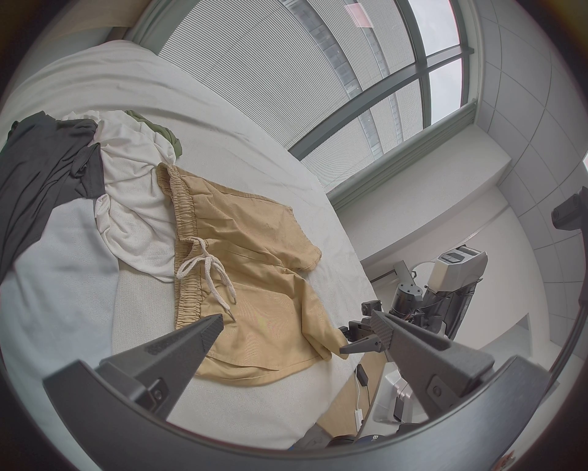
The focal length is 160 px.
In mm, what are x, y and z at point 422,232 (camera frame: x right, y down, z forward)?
(1883, -37, 1917)

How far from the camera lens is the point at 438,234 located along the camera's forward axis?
2.01 meters

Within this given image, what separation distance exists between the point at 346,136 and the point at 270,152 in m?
0.99

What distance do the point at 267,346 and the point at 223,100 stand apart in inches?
45.43

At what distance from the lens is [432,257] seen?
6.651 ft

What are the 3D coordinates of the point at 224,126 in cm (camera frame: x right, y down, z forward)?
(-27.3, -43.2, 52.7)

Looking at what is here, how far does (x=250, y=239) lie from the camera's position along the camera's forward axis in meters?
0.27

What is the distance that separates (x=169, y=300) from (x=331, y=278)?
51.2 centimetres

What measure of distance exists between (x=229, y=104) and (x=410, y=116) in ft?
6.12

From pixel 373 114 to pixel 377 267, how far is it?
2.23 metres

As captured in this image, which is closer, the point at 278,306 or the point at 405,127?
the point at 278,306

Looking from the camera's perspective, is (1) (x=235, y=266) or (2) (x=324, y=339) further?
(2) (x=324, y=339)

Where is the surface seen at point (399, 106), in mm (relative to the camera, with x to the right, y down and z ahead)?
(1088, -1312, 1141)

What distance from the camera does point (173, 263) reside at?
0.19 metres

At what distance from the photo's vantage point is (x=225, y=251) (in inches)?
9.80

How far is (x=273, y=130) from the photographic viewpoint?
3.914ft

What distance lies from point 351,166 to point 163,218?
194.6cm

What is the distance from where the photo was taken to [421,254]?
2.12 meters

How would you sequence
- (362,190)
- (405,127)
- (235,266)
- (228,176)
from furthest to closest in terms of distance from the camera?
(362,190) → (405,127) → (228,176) → (235,266)

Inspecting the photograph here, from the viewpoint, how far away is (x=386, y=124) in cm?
130.7

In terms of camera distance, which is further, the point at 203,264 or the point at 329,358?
the point at 329,358

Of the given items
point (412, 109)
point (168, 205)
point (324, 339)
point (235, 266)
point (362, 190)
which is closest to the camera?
point (168, 205)

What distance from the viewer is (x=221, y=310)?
0.20 metres
